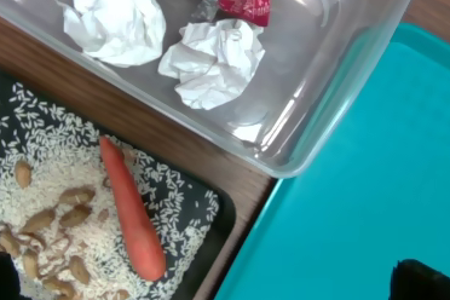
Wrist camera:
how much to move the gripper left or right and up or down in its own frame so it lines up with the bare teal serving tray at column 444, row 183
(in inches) Right by 8.8 inches / down by 5.1 inches
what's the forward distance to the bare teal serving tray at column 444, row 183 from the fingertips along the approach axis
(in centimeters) 24.1 centimeters
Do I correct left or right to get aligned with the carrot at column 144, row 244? Left
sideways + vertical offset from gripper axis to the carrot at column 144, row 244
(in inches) Left by 2.0 inches / down by 6.1 inches
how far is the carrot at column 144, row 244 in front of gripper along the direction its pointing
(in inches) 7.2 inches
